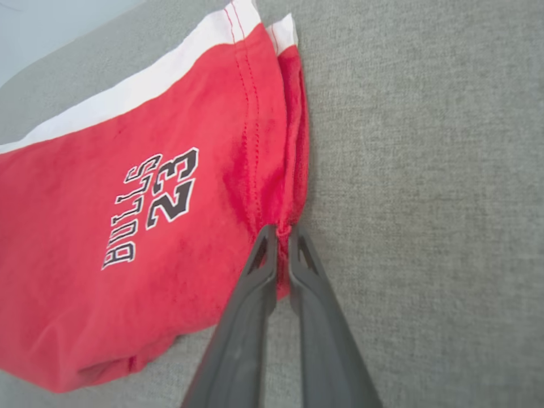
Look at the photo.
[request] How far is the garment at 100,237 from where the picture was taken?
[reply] 137 millimeters
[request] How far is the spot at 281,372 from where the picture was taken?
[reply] 104 millimeters
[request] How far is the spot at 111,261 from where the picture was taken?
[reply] 123 millimeters
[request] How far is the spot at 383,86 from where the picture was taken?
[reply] 111 millimeters
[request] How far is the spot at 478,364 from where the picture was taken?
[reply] 77 millimeters
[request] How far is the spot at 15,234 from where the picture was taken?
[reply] 167 millimeters
